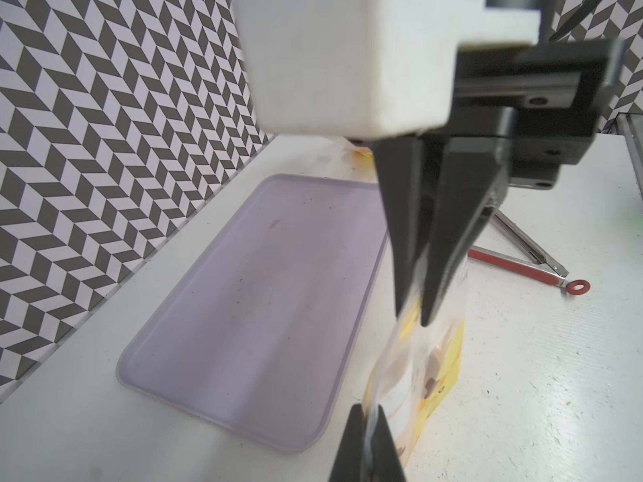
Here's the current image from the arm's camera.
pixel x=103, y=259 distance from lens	0.466 metres
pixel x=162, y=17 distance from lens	0.486 metres
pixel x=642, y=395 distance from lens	0.217 metres
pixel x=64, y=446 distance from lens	0.309 metres
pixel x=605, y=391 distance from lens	0.225 metres
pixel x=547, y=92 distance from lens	0.093 metres
